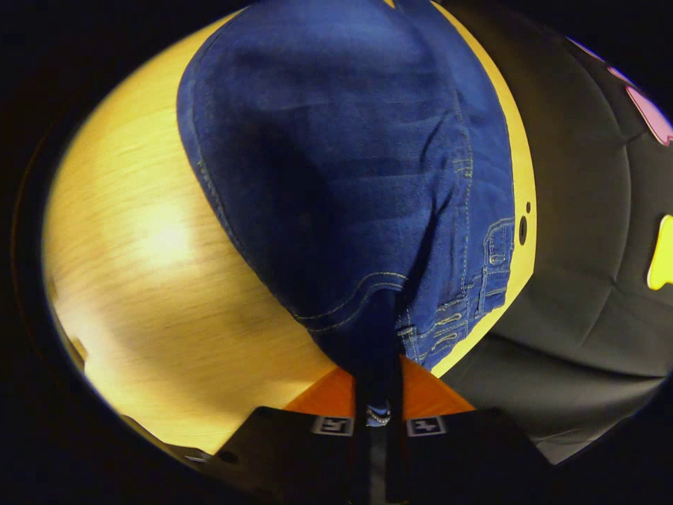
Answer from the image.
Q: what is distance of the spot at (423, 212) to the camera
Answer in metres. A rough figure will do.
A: Around 0.13 meters.
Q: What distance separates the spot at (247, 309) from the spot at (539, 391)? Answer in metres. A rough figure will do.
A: Close to 0.68 meters.
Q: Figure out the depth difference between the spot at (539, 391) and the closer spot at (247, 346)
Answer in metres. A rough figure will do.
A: It's 0.18 meters farther away.
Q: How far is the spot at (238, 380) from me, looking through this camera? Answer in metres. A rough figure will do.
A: It's about 0.10 meters away.
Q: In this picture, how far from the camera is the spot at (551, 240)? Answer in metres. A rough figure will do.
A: That's 0.34 meters.
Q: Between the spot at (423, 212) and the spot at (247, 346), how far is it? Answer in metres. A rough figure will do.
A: Straight line: 0.13 meters.
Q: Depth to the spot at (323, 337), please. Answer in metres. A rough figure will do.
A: About 0.11 meters from the camera.
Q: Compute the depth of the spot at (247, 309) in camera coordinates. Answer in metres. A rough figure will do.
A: About 0.10 meters.
